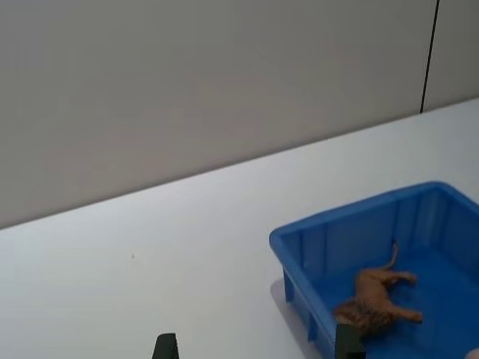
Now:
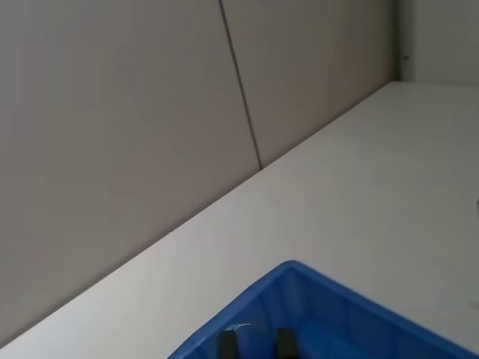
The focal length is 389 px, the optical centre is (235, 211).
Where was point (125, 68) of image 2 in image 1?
out of view
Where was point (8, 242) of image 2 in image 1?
[175, 99]
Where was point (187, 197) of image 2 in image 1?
[337, 116]
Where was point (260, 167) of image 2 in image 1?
[421, 110]
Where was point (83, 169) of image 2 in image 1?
[256, 53]
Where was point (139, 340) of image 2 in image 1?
[259, 219]
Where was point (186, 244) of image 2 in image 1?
[323, 158]
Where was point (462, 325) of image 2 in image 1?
out of view
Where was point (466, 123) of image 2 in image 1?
out of view
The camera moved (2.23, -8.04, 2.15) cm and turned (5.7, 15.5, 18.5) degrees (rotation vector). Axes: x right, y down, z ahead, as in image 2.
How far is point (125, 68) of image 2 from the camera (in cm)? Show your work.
In image 1: out of view, so can't triangulate
Depth by eye ≈ 47.7 cm
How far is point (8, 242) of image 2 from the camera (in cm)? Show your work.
In image 1: (175, 99)
Lens distortion: small
Corrected for the turn = (175, 99) rotated by (-5.7, -15.5, -18.5) degrees = (34, 175)
Disparity in y = 175 - 242 = -67 px
Pixels from centre = 175 - 211 = -36 px
Depth = (focal length * move down - pixels from centre * move ahead) / disparity = (389 * (-8.04) - (-36) * 2.15) / (-67) = (-3127.56 - (-77.4)) / (-67) = -3050.16 / (-67) = 45.5 cm
